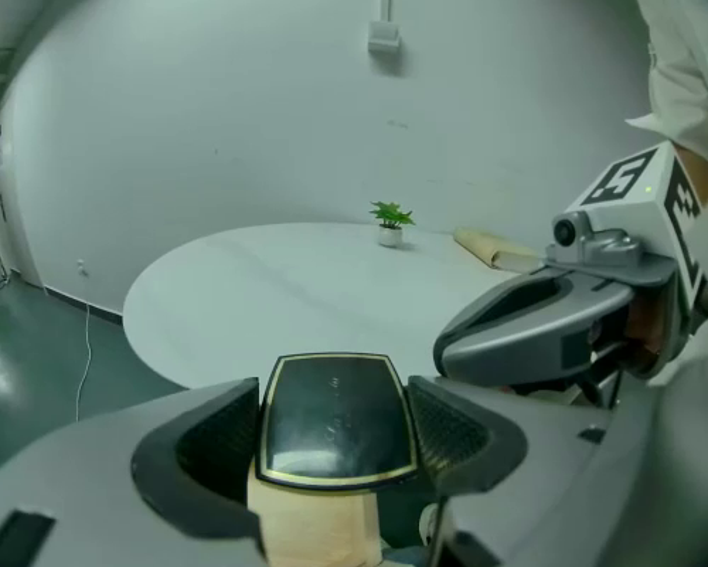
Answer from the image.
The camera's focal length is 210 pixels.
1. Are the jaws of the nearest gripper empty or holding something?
They are holding something.
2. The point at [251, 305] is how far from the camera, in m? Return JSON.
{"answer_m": 0.248}
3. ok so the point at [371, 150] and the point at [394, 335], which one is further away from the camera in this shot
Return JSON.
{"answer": "point at [371, 150]"}
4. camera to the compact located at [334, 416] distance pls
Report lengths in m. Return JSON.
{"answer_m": 0.089}
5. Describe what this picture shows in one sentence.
A gripper holds a dark, glossy object with gold trim in front of a white rounded table by a pale wall, with another gripper on the right.
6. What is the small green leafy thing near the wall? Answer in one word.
Plant
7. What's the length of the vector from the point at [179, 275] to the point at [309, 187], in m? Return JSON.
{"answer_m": 0.482}
